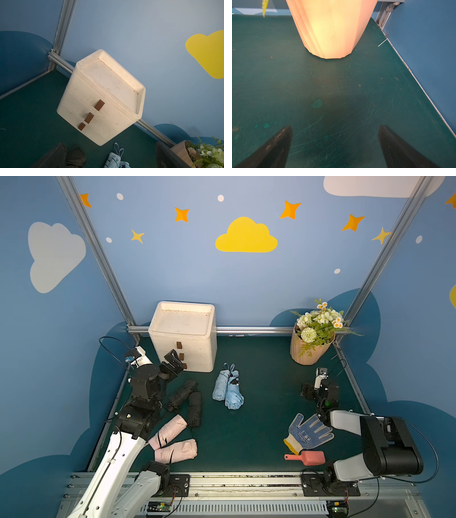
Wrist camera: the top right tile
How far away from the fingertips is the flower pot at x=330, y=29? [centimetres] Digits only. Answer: 15.4
